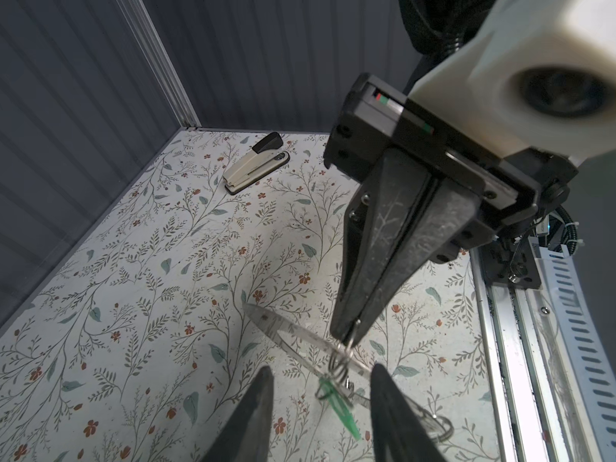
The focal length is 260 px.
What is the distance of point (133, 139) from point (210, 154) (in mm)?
189

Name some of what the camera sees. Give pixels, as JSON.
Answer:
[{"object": "green tag", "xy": [340, 408]}]

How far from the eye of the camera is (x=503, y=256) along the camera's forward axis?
1.197 ft

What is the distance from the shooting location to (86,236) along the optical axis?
556 mm

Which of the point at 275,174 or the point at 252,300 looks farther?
the point at 275,174

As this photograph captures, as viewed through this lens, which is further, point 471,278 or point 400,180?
point 471,278

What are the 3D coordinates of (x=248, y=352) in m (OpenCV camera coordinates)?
(-0.079, 0.155, 0.356)

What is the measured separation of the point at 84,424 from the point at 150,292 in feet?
0.551

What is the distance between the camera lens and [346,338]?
109 mm

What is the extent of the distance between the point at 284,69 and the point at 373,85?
0.592m

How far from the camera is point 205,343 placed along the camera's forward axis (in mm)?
373

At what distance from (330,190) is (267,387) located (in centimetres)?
45.6

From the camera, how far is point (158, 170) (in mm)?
640

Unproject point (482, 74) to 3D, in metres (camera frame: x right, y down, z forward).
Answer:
(0.045, -0.037, 0.064)

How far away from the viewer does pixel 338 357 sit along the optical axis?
11.4cm

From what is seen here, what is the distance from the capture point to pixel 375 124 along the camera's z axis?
0.111 metres

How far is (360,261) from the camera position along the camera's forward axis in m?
0.112

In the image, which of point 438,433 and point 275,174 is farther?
point 275,174
